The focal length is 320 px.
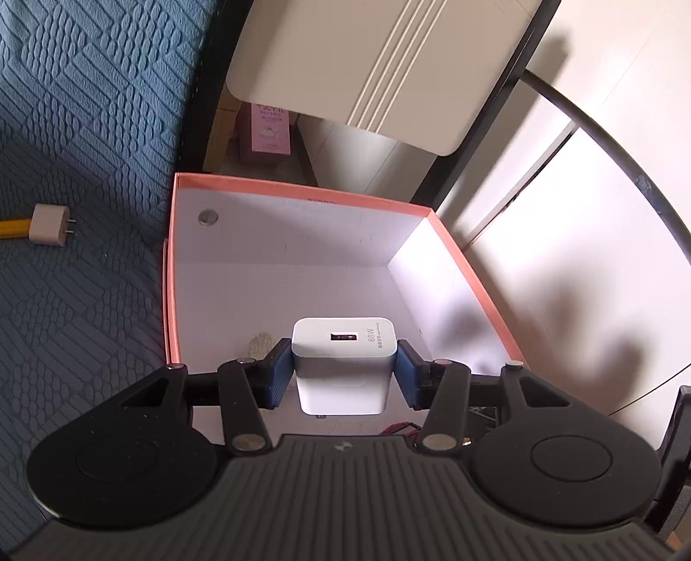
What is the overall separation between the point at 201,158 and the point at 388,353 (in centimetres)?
23.3

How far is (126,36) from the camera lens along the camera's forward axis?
0.502 feet

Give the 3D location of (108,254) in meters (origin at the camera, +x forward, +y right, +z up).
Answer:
(0.262, -0.232, 0.018)

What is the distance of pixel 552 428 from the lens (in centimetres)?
5.6

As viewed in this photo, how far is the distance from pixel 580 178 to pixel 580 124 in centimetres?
7.9

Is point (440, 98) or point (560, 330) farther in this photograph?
point (560, 330)

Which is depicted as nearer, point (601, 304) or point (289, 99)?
point (289, 99)

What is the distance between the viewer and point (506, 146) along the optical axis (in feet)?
1.399

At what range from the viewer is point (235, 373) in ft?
0.306

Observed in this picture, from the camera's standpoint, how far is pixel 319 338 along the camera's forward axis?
134 millimetres

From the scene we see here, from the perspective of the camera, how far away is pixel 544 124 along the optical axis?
0.368 metres

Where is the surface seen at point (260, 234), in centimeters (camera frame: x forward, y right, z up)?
(31.8, -8.3, 3.8)

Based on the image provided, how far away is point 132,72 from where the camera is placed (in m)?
0.177

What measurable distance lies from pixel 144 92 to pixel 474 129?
0.348m

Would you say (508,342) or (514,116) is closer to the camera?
(508,342)

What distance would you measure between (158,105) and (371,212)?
9.69 inches

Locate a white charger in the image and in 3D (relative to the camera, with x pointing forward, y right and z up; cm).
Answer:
(343, 365), at (12.8, 0.0, -3.7)

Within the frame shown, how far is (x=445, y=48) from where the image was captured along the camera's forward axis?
24.7 centimetres
